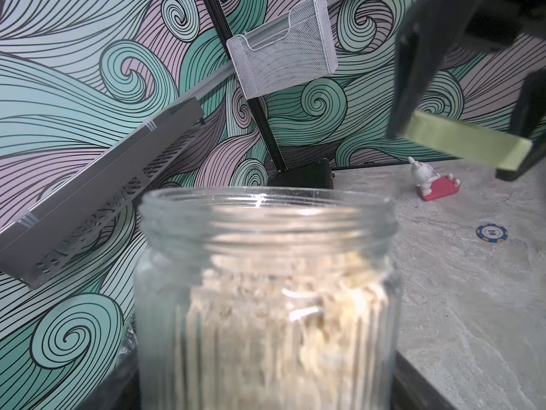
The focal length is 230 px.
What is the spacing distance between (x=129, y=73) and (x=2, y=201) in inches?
12.99

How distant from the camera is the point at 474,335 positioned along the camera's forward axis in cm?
35.2

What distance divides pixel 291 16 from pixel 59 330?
0.789 meters

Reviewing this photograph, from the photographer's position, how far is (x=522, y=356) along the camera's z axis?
0.320 meters

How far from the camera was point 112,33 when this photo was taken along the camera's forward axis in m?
0.472

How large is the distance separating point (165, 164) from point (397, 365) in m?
0.433

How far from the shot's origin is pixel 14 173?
357 mm

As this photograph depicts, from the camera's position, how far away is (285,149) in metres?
0.907

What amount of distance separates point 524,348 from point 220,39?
0.907 m

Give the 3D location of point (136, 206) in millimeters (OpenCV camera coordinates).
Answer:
(-320, 3, 520)

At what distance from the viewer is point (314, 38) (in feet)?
1.816

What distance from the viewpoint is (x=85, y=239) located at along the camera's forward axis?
321 mm

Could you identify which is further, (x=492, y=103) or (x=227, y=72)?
(x=227, y=72)

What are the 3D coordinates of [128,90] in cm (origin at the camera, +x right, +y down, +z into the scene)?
(-32.4, -24.0, 49.9)

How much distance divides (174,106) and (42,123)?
0.783 ft

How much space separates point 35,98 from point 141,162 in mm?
217

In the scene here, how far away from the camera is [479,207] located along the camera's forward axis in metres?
0.491

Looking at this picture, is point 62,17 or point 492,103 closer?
point 62,17

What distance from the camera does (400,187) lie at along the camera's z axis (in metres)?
0.607

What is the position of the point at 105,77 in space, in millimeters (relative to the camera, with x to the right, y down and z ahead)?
(-350, -248, 462)

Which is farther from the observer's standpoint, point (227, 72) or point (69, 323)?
point (227, 72)

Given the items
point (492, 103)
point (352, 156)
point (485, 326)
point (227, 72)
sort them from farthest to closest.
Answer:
point (352, 156) → point (227, 72) → point (492, 103) → point (485, 326)

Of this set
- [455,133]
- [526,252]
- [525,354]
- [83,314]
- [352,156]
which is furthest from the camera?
[352,156]
